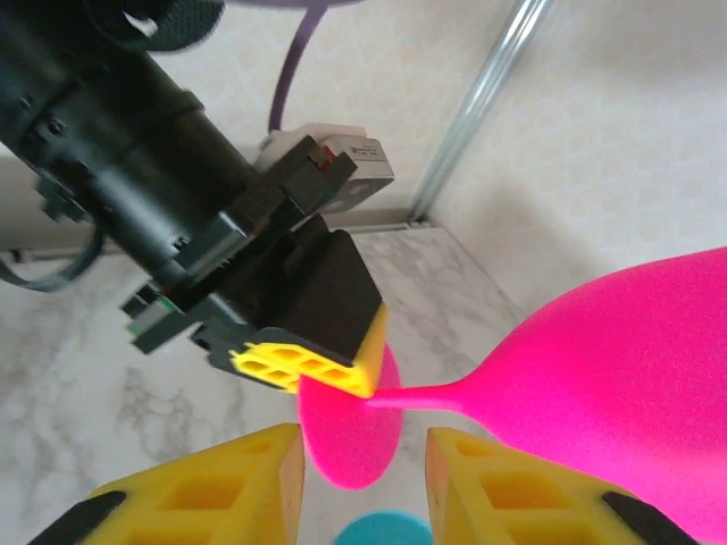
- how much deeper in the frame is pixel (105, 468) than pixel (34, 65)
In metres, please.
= 0.241
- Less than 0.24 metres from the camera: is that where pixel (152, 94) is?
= Yes.
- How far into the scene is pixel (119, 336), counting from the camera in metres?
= 0.458
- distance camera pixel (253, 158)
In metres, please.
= 0.628
